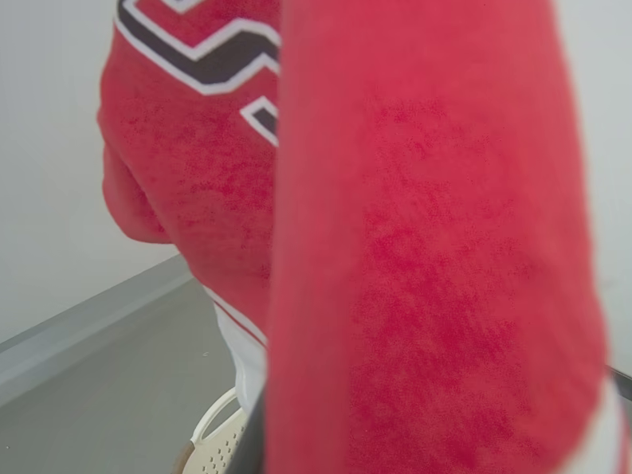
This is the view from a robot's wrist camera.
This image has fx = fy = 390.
> Is distance camera to point 61,308 smaller than 60 inches? Answer yes or no.
yes
> Measure how far point 93,56 and point 7,179 are from each other. Reply in plain English.
The distance from point 93,56 to point 7,179 is 9.4 inches.
> Can you tell how far point 111,256 is from the camera? Reply in plain English.
Looking through the camera, point 111,256 is about 31.1 inches away.
> What depth would a depth sensor at the camera report for point 55,158? Reply in plain English.
The camera sees point 55,158 at a depth of 26.4 inches.
> Distance of point 93,56 from the lens? Reply in plain English.
Relative to the camera, point 93,56 sits at a depth of 26.3 inches.
